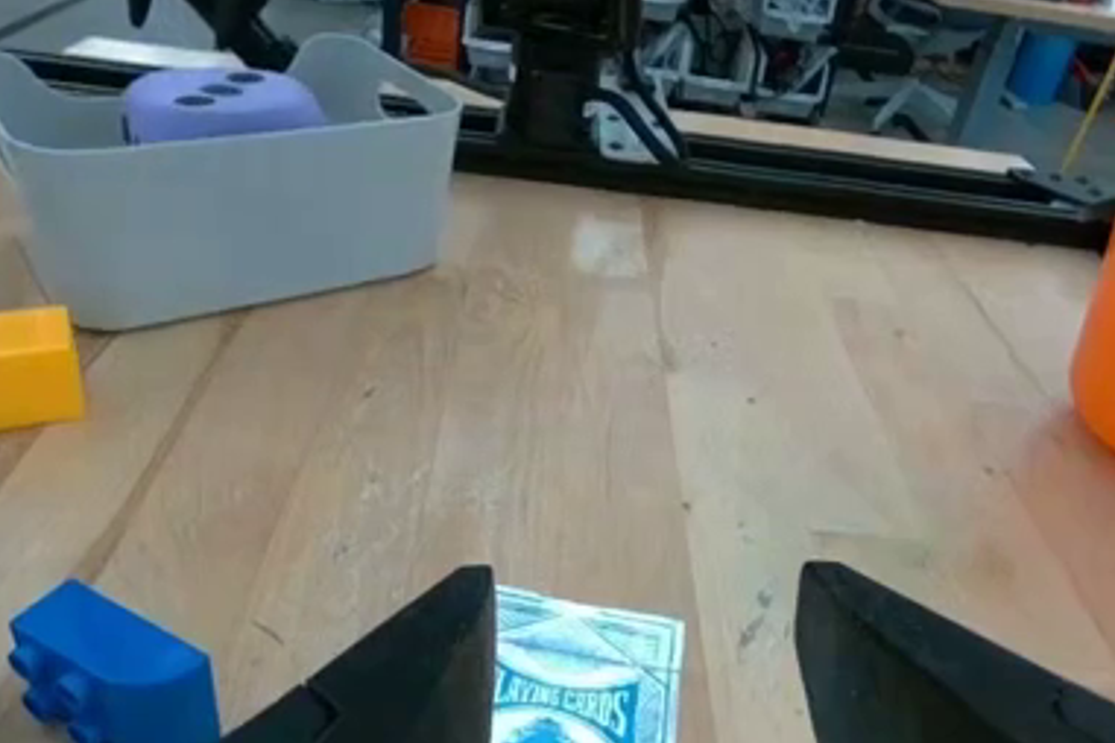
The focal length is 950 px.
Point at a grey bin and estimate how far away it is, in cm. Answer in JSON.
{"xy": [232, 223], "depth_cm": 39.3}
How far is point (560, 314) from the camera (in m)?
0.456
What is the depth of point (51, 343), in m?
0.332
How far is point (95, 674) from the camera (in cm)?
22.2
